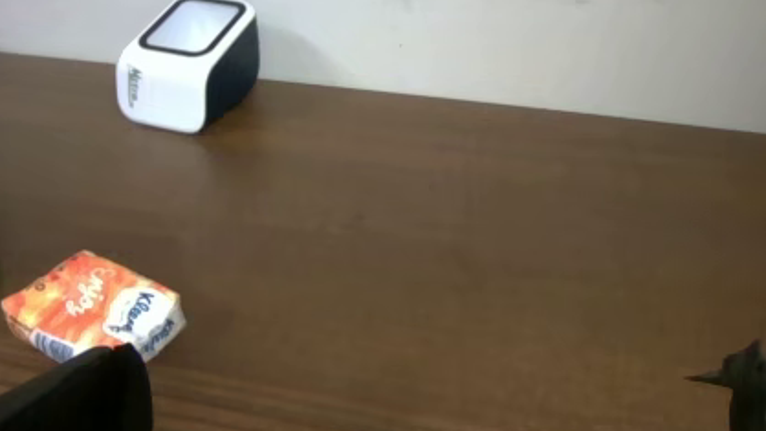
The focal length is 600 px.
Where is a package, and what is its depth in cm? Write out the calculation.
Location: (92, 305)
Edge pixels: (2, 306), (180, 306)
Apparent size = 180 - 2 = 178 px
Physical size ~ 8.8 cm
Distance = focal length * physical size / apparent size = 600 * 8.8 / 178 = 29.7 cm
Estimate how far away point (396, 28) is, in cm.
59.8
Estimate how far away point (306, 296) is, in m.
0.355
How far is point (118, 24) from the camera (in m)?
0.629
